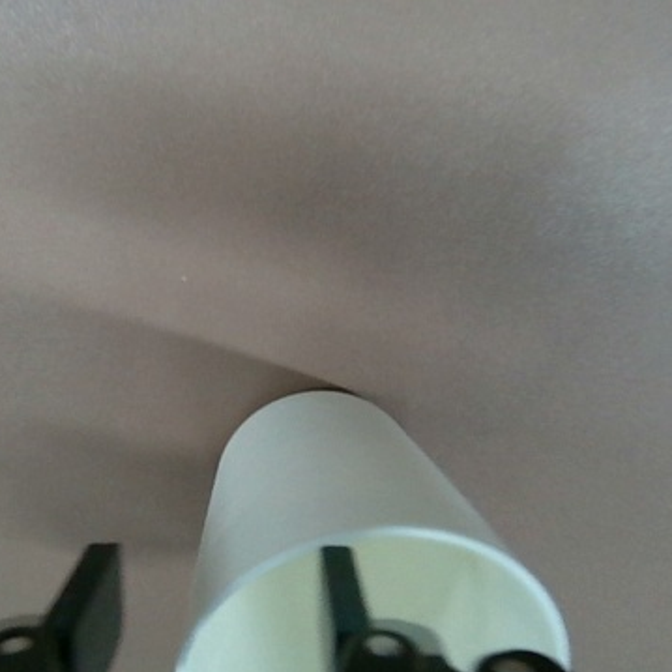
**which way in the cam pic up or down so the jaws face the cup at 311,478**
That's a move up.

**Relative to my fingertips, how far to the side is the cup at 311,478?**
About 2.1 cm to the right, I think.

